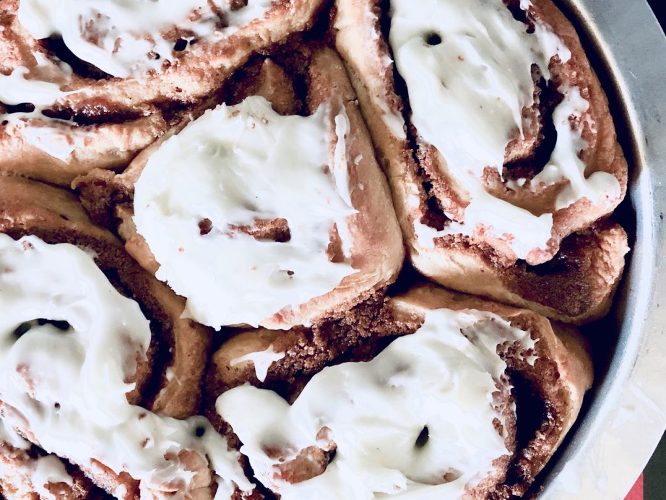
Let's figure out how wide the cinnamon roll seen at 262,200 is.
A) 3.8 centimetres
B) 7.7 centimetres
B
Camera distance of the cinnamon roll seen at 262,200?
A) 27.8 centimetres
B) 58.5 centimetres
A
